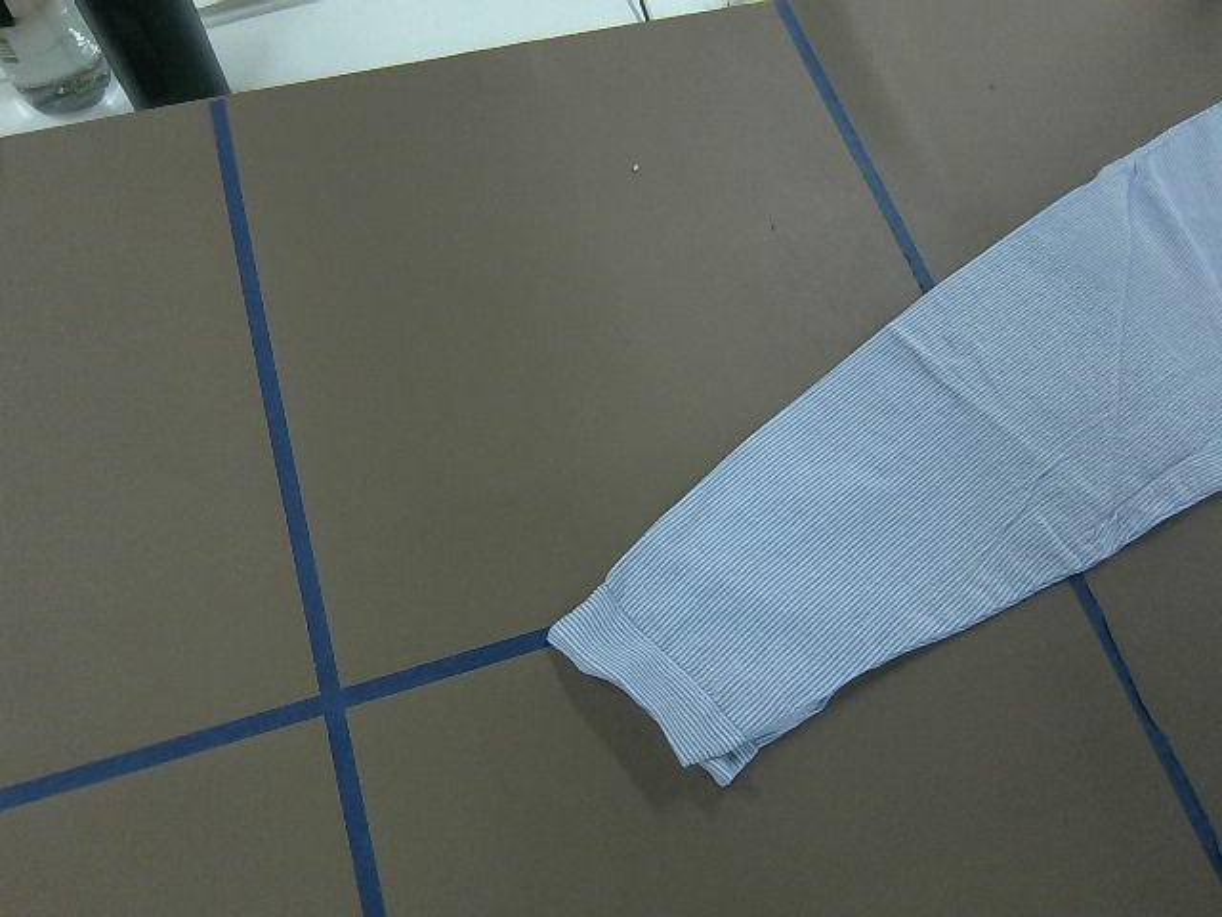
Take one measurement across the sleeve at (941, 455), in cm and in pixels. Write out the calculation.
Physical size ≈ 16.9 cm
Opposite edges: (866, 345), (1034, 590)
Size in pixels = √((1034 − 866)² + (590 − 345)²) = 297 px
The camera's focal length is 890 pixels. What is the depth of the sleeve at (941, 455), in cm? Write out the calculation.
Distance = focal length × physical size ÷ size in pixels = 890 × 16.9 ÷ 297 = 50.6 cm
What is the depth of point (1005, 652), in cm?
47.5
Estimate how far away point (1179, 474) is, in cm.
52.1
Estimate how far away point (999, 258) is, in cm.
57.2
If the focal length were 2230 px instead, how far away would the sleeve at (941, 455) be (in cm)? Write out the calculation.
Distance = focal length × physical size ÷ size in pixels = 2230 × 16.9 ÷ 297 = 126.9 cm
